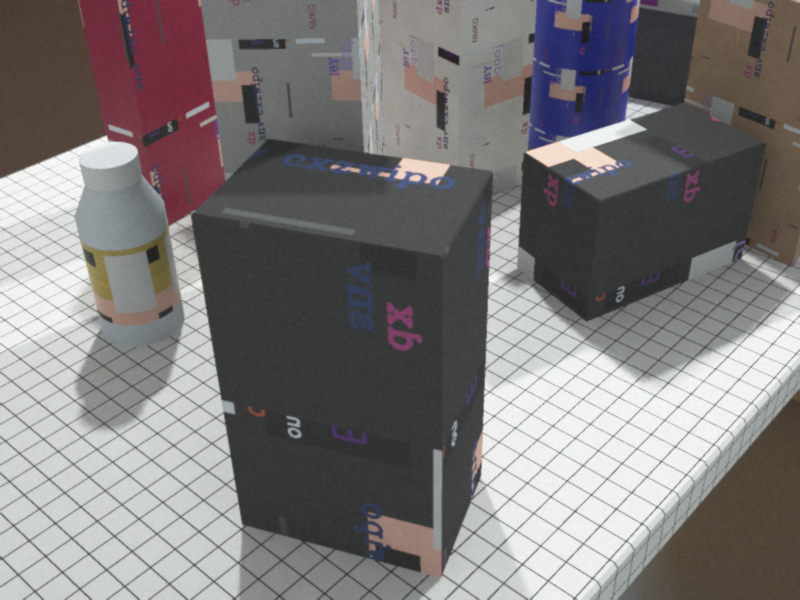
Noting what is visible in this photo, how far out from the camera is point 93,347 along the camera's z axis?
1.829ft

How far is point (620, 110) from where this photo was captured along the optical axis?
2.313ft

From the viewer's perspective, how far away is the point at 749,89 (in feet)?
1.917

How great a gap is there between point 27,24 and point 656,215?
10.617 feet

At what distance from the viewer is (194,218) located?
35.4cm

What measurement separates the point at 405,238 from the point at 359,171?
0.051 m

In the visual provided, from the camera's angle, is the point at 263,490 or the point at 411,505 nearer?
the point at 411,505

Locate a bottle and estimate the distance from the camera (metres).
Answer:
[127, 248], 0.520 metres

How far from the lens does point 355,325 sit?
0.357 meters

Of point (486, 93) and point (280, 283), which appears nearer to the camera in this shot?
point (280, 283)

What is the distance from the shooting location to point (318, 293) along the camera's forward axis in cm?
35.4

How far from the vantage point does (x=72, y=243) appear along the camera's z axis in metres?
0.648

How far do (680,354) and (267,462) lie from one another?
0.246 meters

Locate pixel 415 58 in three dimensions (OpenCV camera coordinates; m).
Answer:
(0.010, -0.157, 0.646)

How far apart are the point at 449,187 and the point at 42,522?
9.72 inches

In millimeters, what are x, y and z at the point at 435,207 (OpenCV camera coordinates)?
(13, -33, 353)

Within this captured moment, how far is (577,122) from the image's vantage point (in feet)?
2.287

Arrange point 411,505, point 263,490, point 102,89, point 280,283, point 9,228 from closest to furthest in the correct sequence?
point 280,283 < point 411,505 < point 263,490 < point 102,89 < point 9,228
